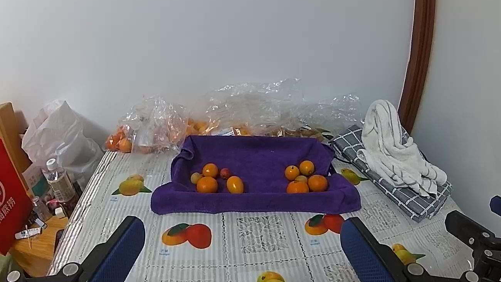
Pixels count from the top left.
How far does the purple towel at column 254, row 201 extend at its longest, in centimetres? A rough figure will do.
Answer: around 35 cm
